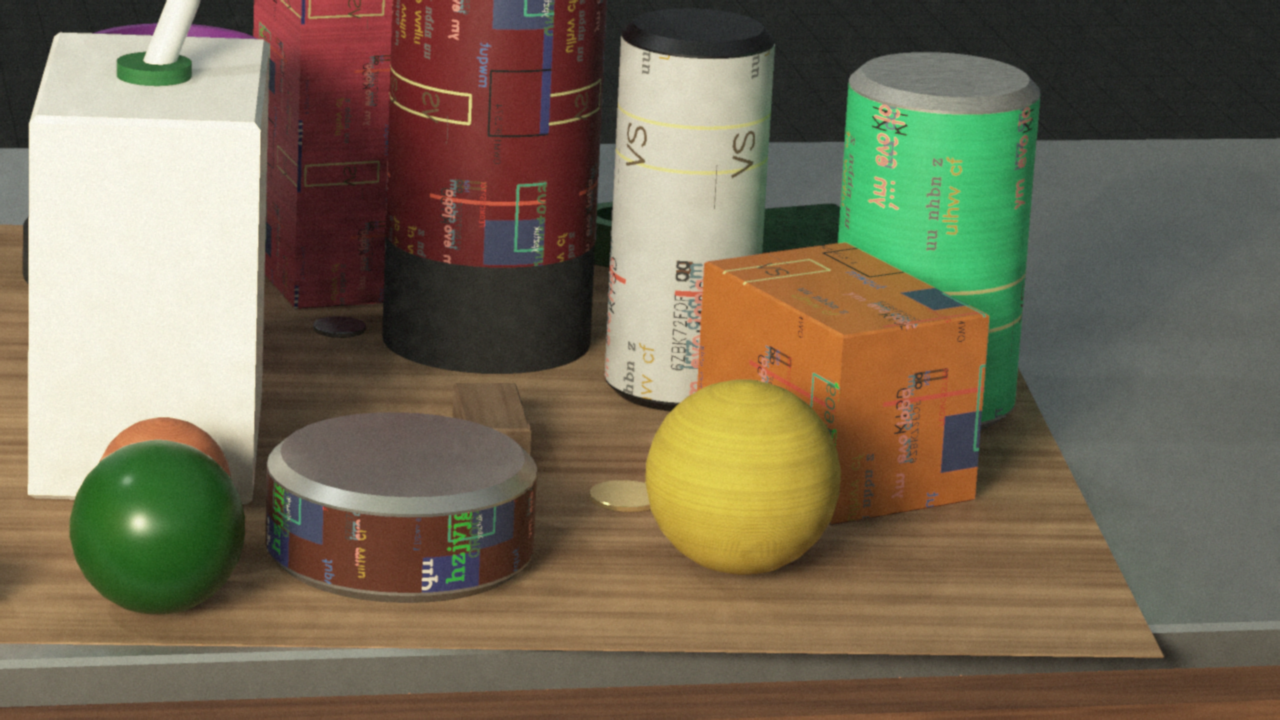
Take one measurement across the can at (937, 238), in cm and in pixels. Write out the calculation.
Actual size ≈ 6.5 cm
Edges: (839, 231), (1027, 246)
Apparent size = sqrt((1027 - 839)^2 + (246 - 231)^2) = 189 px
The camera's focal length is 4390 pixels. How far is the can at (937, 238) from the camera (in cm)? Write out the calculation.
Distance from the camera = focal length * actual size / apparent size = 4390 * 6.5 / 189 = 151.0 cm
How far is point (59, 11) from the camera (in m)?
4.681
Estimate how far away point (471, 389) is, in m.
1.503
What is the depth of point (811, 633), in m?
1.350
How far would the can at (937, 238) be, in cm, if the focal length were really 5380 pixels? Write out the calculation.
Distance from the camera = focal length * actual size / apparent size = 5380 * 6.5 / 189 = 185.0 cm
